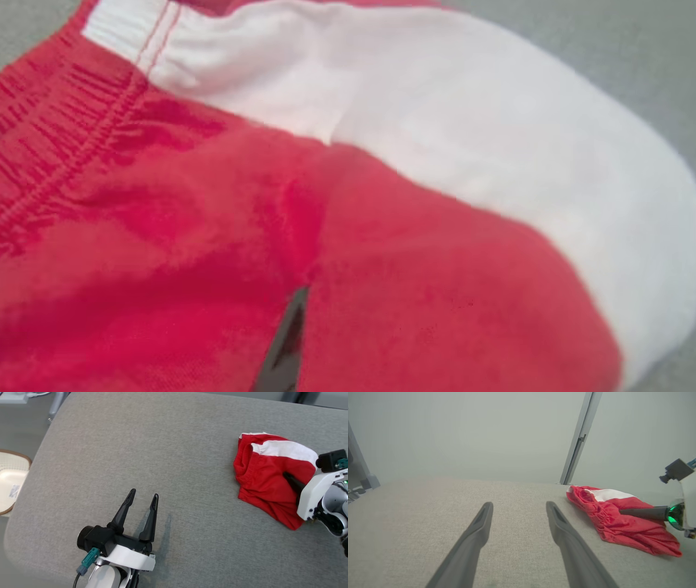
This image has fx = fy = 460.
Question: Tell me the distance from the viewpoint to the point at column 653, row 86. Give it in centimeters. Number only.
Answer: 15.2

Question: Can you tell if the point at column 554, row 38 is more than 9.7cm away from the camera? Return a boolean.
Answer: true

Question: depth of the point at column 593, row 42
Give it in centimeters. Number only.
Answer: 17.1

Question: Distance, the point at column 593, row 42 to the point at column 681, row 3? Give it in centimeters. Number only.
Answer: 3.9

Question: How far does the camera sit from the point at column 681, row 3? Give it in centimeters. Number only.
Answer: 17.7

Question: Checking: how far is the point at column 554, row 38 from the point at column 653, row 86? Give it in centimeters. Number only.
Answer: 3.9

